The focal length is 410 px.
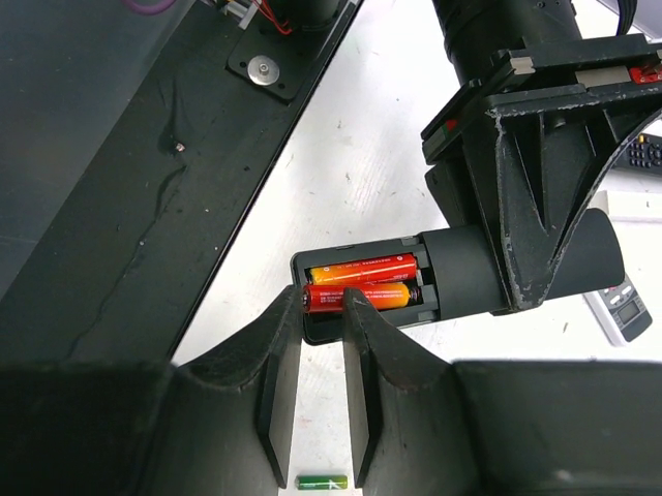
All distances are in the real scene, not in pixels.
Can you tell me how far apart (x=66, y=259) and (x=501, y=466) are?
37.7 cm

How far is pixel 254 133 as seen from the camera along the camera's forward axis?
0.379 metres

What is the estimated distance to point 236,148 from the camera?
37.4 cm

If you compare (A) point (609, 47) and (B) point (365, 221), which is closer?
(A) point (609, 47)

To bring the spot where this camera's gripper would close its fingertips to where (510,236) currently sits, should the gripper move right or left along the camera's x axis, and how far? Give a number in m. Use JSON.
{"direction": "right", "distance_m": 0.077}

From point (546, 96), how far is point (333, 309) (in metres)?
0.122

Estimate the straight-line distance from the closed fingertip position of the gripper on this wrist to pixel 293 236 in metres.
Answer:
0.230

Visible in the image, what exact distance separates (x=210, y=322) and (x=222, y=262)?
5.3 cm

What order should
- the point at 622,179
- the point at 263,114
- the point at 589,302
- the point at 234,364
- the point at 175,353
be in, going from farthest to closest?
the point at 622,179
the point at 589,302
the point at 263,114
the point at 175,353
the point at 234,364

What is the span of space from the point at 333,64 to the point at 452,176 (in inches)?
10.42

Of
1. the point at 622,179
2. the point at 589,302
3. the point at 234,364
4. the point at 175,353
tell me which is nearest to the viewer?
the point at 234,364

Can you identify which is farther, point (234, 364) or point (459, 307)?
point (459, 307)

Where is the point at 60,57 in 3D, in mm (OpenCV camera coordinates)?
(-233, -164, 349)

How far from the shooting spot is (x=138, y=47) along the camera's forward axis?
1.199 feet

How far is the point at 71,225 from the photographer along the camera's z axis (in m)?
0.334

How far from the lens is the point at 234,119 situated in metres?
0.377

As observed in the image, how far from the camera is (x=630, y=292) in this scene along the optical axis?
0.432 meters

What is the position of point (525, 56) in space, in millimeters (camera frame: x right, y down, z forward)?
(75, -73, 154)

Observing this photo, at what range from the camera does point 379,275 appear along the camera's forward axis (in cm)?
16.6

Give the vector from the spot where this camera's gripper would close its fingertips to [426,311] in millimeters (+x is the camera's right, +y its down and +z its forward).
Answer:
(43, 8, 19)

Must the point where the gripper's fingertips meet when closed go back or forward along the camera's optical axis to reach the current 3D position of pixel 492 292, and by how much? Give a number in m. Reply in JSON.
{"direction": "forward", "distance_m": 0.020}

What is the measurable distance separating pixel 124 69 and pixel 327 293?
1.063 feet

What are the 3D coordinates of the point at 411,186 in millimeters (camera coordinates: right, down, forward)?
(82, -60, 408)

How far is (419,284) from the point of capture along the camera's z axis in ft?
0.553

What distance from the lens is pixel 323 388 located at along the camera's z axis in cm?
36.4

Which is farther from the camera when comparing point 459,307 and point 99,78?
point 99,78

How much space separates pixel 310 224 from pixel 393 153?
113 mm
